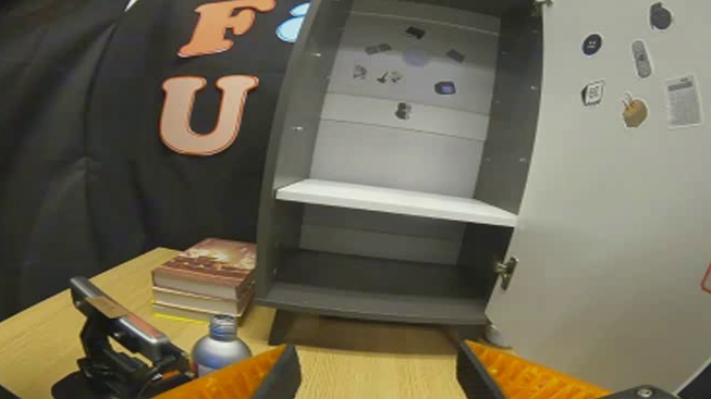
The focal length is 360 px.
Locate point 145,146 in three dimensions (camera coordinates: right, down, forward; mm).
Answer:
(-643, -207, 963)

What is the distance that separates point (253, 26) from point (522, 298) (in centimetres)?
107.2

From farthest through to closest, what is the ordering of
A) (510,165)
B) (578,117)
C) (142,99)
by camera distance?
1. (142,99)
2. (510,165)
3. (578,117)

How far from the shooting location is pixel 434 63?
83.2 centimetres

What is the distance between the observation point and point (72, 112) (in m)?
0.84

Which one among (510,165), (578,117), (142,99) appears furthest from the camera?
(142,99)

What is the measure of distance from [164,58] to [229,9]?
260 millimetres

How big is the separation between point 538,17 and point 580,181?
0.43 meters

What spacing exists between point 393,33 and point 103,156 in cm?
93.2

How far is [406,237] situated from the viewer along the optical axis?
93.3cm

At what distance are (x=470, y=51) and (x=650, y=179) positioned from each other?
69.2 centimetres

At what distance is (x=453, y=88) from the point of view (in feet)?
2.76

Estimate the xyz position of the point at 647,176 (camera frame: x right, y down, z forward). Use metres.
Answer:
(0.291, -0.038, 0.273)

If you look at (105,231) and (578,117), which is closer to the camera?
(578,117)

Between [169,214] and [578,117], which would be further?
[169,214]

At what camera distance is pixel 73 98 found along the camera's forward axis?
2.740 ft

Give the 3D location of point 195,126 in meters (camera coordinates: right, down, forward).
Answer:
(-0.477, -0.262, 0.988)

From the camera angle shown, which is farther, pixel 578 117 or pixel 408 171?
pixel 408 171

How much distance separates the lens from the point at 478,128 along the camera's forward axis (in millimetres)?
852

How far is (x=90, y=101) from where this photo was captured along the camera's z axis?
0.86 meters

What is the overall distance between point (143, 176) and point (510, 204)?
1.01 metres

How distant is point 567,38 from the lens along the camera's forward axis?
0.44 m

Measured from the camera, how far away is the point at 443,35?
2.693 feet
